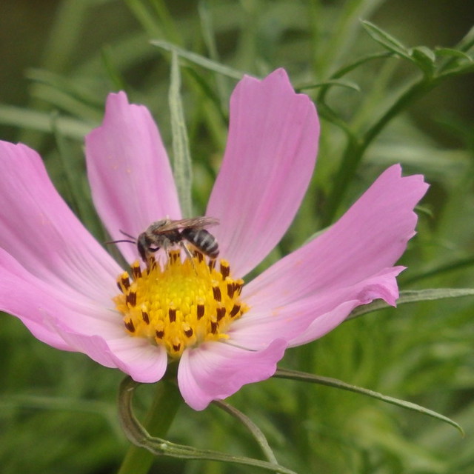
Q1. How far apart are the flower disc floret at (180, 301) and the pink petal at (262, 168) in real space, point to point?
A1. 17 mm

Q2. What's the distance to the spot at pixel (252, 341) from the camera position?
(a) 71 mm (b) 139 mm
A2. b

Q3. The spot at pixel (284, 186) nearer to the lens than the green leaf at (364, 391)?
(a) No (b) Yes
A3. a

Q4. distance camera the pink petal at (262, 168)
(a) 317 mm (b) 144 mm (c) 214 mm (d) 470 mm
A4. b

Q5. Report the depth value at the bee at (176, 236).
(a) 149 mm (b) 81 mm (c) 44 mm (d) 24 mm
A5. a

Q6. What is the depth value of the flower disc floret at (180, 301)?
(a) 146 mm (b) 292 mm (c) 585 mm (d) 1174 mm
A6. a

